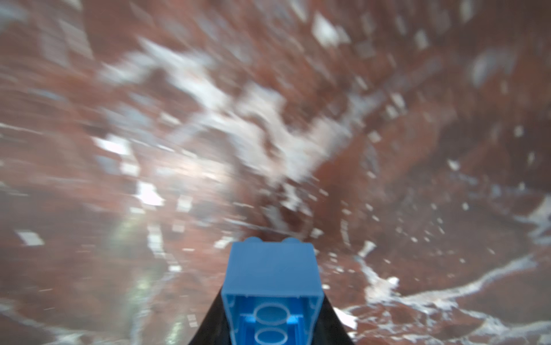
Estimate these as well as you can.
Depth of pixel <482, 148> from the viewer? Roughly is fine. It's about 7 cm away.
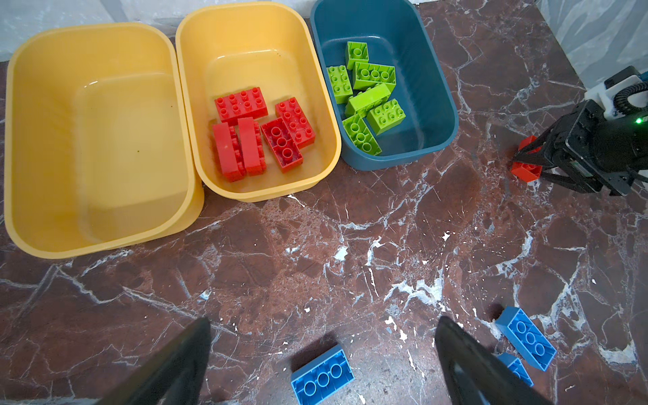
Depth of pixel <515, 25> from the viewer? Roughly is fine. It's about 46 cm away.
